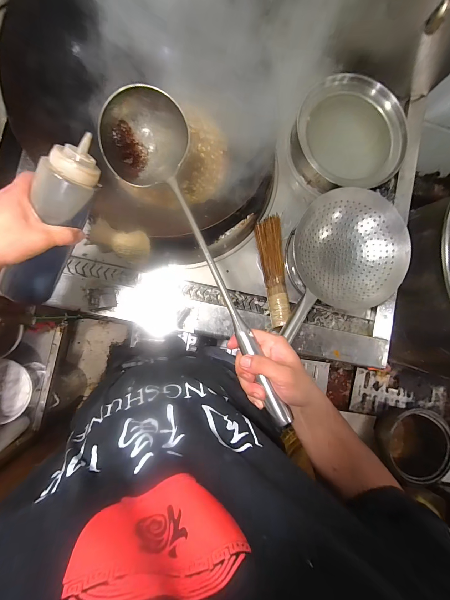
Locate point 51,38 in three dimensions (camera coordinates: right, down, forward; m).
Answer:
(-0.294, -0.444, 0.441)

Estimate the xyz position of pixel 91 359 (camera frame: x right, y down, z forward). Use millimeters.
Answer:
(-704, 314, 1371)

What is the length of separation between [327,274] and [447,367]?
19.36 inches

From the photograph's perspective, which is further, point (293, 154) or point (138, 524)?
point (293, 154)

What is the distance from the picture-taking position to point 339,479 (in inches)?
12.94

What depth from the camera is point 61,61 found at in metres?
0.46

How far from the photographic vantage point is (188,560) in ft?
0.61

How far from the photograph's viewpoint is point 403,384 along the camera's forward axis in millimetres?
1565

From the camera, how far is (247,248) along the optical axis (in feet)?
2.30

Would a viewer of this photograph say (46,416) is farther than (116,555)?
Yes

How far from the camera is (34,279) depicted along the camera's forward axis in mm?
381

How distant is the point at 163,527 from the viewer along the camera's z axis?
0.691 ft

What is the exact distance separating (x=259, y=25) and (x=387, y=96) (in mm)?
455

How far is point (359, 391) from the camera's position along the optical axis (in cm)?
154.8

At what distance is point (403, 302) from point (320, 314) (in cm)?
34.5

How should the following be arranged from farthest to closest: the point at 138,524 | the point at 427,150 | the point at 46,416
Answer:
the point at 427,150 → the point at 46,416 → the point at 138,524

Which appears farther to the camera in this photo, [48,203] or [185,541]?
[48,203]

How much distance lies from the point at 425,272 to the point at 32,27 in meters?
1.02

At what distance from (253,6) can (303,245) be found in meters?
0.45

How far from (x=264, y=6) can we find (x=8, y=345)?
1055 mm

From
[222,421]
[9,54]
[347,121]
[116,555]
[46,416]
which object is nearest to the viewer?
[116,555]

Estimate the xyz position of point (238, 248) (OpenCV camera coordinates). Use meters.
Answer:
(0.036, -0.140, 0.702)

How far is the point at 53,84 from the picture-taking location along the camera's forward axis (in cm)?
46.8
